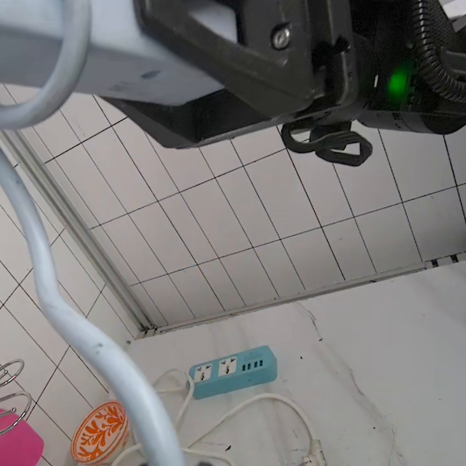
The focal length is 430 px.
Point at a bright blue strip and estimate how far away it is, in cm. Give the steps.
Pixel: (232, 372)
Edge pixels: (194, 384), (276, 360)
Apparent size = sqrt((276 - 194)**2 + (384 - 360)**2) = 85 px
Real size ~ 14.1 cm
Depth = focal length * real size / apparent size = 430 * 14.1 / 85 = 71.3 cm
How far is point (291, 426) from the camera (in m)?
0.61
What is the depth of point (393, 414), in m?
0.55
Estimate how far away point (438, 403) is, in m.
0.53
